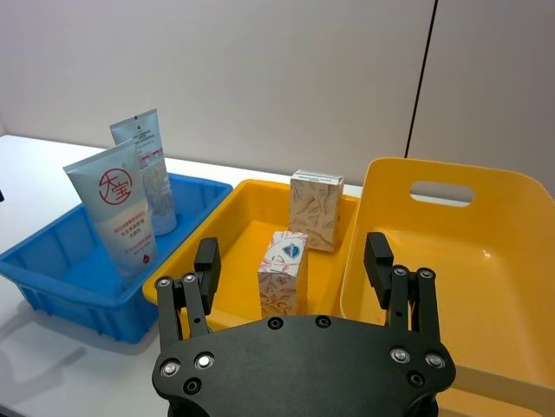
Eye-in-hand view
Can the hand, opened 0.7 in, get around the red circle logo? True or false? False.
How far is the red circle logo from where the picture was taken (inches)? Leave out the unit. 13.0
